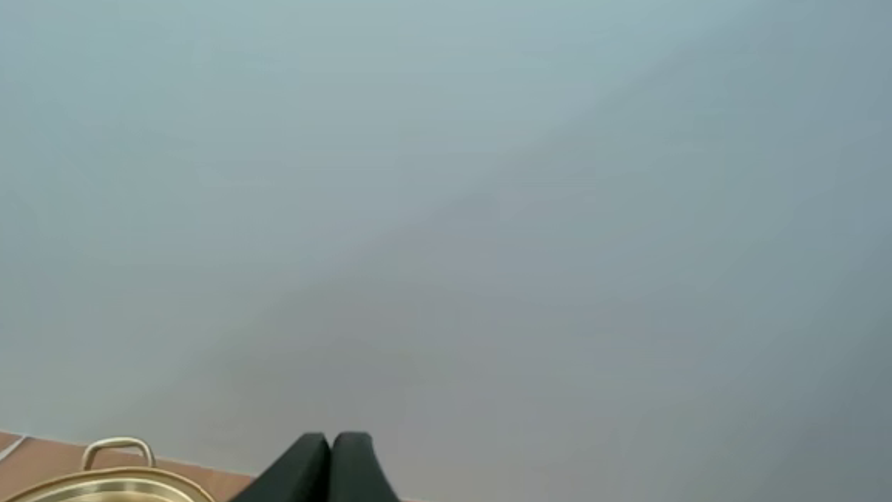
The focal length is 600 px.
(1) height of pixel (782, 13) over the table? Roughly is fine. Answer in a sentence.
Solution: Measured up from the table, pixel (782, 13) is at 43 cm.
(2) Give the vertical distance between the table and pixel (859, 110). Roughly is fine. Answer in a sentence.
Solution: Measured up from the table, pixel (859, 110) is at 37 cm.
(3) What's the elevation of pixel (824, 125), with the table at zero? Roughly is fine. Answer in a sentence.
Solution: Relative to the table, the height of pixel (824, 125) is 36 cm.
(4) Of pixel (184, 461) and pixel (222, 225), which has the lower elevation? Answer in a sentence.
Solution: Of pixel (184, 461) and pixel (222, 225), pixel (184, 461) is lower.
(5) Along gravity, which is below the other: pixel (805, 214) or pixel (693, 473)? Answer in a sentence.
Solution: The one that's lower is pixel (693, 473).
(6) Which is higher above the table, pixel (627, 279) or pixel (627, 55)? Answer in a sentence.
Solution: Of pixel (627, 279) and pixel (627, 55), pixel (627, 55) is higher.
